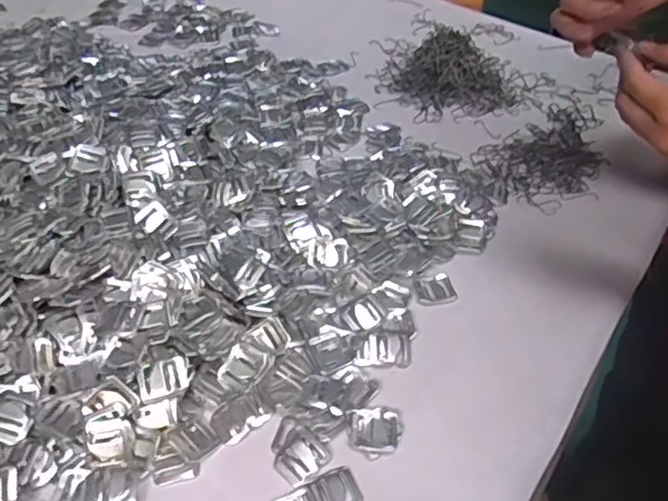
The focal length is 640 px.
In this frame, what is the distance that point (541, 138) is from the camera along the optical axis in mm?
711

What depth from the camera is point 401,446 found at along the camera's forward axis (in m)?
0.469

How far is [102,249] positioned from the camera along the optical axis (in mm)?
522

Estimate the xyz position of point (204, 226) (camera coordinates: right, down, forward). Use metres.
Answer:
(-0.115, -0.021, 0.570)

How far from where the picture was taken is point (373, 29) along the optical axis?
0.866 metres

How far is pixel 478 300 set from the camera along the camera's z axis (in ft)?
1.858

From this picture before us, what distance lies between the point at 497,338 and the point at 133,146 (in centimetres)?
37.8

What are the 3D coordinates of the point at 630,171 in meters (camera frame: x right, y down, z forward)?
(0.308, -0.082, 0.667)

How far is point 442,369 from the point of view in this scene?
522 millimetres

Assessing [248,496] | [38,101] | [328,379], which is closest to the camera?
[248,496]

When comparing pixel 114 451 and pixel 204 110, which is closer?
pixel 114 451

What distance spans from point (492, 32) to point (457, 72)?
0.509 feet

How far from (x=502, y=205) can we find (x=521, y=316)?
0.420ft

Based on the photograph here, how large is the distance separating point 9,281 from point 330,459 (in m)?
0.287

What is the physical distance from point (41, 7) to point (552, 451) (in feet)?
2.815

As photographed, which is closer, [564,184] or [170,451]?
[170,451]

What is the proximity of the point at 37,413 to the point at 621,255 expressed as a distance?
0.508 metres

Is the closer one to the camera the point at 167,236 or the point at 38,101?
the point at 167,236

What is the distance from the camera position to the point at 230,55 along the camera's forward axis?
2.643ft

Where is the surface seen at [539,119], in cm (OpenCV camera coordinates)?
(23.6, -15.1, 73.9)

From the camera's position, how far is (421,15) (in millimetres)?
896

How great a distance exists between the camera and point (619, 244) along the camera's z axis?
0.603 m

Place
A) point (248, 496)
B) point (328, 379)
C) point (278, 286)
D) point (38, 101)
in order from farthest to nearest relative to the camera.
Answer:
point (38, 101)
point (278, 286)
point (328, 379)
point (248, 496)
